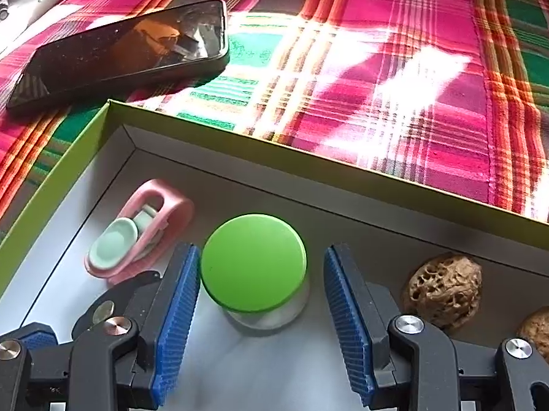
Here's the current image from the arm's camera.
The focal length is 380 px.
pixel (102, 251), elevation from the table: 2 cm
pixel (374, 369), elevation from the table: 6 cm
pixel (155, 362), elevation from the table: 6 cm
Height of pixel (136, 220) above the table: 2 cm
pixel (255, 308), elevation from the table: 3 cm
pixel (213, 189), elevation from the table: 0 cm
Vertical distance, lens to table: 14 cm
